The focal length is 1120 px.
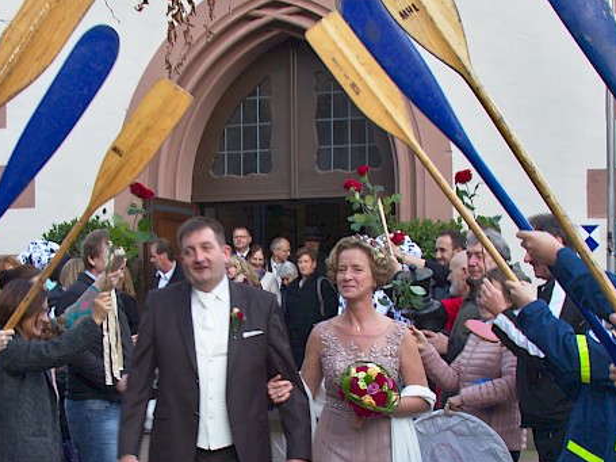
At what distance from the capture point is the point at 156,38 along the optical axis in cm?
1199

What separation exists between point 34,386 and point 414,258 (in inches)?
171

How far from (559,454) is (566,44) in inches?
254

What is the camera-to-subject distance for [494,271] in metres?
5.27

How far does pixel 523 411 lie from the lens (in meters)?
5.50

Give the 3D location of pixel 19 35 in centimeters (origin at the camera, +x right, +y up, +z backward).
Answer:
(-108, 73, -419)

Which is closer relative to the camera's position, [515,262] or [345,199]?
[515,262]

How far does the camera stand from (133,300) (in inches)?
366

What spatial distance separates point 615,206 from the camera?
34.9ft

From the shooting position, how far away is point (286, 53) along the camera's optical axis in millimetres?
12402

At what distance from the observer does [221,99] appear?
12.5 m

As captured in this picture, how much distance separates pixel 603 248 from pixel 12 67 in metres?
7.27

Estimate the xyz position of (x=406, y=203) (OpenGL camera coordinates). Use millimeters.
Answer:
(965, 258, -11182)

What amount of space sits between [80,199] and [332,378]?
7553 mm

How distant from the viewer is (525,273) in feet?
18.8

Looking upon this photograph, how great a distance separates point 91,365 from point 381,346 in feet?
6.61

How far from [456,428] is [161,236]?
6.75 m

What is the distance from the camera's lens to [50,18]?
13.9 ft

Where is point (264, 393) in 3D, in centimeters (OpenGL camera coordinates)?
(-19, -71, -484)
